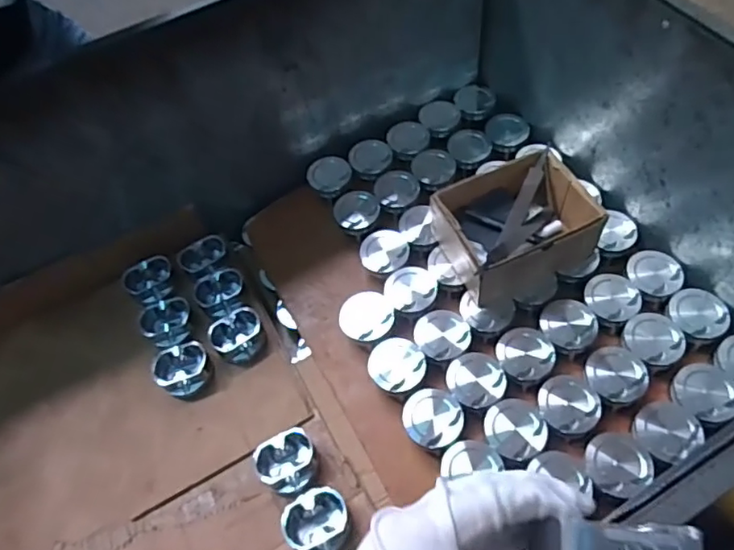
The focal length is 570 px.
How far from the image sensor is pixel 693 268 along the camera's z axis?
779mm

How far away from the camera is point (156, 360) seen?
0.831 metres

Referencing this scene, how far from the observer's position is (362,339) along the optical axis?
0.816 metres

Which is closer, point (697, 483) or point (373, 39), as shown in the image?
point (697, 483)

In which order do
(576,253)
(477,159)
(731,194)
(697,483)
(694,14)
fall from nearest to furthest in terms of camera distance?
(697,483) → (694,14) → (731,194) → (576,253) → (477,159)

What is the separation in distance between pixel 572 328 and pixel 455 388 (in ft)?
0.579

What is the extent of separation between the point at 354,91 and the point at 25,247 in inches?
21.65

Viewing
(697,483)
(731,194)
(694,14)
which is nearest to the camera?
(697,483)

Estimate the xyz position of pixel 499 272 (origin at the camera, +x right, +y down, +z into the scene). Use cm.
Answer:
(17.7, -0.3, 76.0)

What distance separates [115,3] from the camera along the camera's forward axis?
1680mm

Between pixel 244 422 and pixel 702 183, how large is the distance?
68.1 cm

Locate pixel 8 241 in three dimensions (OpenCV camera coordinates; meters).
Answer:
(-0.517, -0.048, 0.837)

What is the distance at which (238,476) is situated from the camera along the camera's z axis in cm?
77.5

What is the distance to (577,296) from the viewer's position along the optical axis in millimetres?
831

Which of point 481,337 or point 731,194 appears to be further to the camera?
point 481,337

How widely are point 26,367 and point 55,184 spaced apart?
0.292 m

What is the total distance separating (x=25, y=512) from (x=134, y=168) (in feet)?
1.570

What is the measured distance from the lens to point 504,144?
98.8 cm

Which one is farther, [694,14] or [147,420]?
[147,420]

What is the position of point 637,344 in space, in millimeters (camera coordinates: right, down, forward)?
(360, 92, 753)

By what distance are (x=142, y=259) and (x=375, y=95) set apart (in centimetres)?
46.4

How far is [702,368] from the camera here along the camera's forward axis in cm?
73.2

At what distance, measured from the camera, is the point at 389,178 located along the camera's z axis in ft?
3.046
